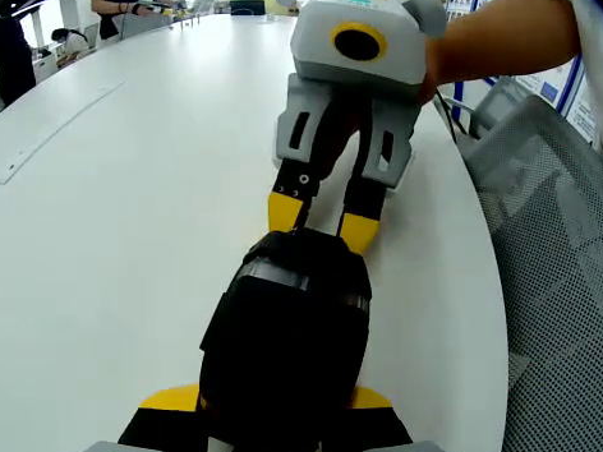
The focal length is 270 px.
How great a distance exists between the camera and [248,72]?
1.412 feet

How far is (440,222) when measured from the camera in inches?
9.21

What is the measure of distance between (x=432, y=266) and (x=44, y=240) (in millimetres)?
336

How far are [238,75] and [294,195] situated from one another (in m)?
0.364

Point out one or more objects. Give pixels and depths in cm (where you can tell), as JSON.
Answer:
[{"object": "case", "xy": [288, 340], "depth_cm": 6.3}, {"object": "grey mesh chair", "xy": [562, 309]}]

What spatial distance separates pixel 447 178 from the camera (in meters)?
0.287

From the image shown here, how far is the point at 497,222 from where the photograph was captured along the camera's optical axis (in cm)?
27.0

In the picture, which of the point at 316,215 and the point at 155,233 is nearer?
the point at 155,233

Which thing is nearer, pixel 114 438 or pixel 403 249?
pixel 114 438

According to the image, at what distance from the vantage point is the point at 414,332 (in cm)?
16.3

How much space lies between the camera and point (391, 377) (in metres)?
0.142

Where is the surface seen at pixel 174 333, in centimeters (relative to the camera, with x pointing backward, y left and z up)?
(-13.8, 7.5, -6.3)

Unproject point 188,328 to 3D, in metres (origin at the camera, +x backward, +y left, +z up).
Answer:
(-0.142, 0.067, -0.060)

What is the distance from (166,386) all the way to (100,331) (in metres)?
0.059

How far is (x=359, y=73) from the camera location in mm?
130

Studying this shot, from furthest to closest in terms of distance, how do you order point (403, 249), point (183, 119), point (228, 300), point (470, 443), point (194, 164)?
point (183, 119)
point (194, 164)
point (403, 249)
point (470, 443)
point (228, 300)

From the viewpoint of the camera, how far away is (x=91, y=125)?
0.283 meters

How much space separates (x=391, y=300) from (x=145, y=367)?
16.5 centimetres
